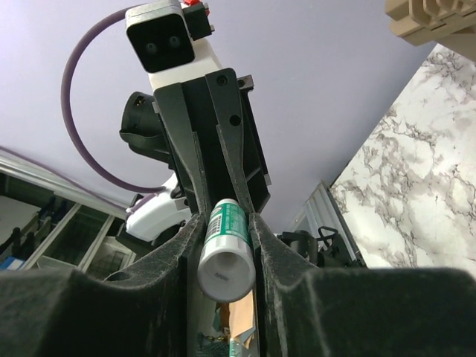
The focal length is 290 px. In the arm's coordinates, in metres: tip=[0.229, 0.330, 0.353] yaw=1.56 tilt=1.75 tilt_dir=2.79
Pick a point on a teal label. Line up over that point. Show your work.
Teal label: pixel (227, 217)
Going straight down, the gripper lands: right of the picture
Offset right in the picture ≈ 0.011 m (measured parallel to the ground, though from here the point appears left of the landing spot)
Offset up in the picture ≈ -0.017 m
Picture right, in the arm's axes = (cos(yaw), sin(yaw)) = (cos(1.56), sin(1.56)) = (0.011, 1.000)
Picture up, in the arm's axes = (-sin(yaw), cos(yaw)) = (-1.000, 0.011)
Move = offset right × picture right + offset up × picture up = 0.011 × (0.011, 1.000) + (-0.017) × (-1.000, 0.011) = (0.017, 0.011) m
New position = tip + move = (0.229, 0.330) + (0.017, 0.011) = (0.246, 0.341) m
Length of the move = √(0.017² + 0.011²) = 0.02025 m
Lined up before the move (within 0.02 m)? 0.02025 ≥ 0.02, so no
